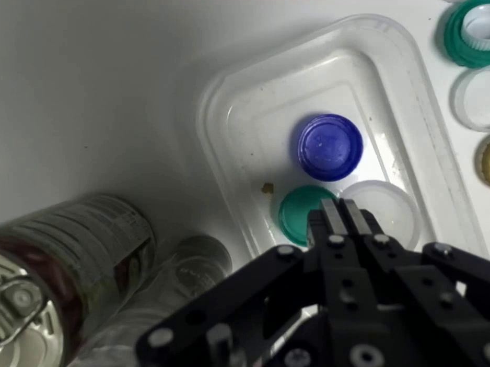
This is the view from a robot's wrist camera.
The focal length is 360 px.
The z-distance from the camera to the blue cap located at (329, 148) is 22.0 centimetres.
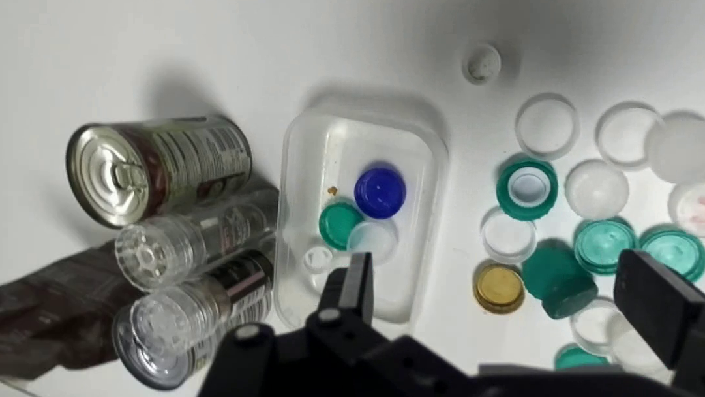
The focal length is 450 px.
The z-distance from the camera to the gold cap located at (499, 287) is 34.3 centimetres.
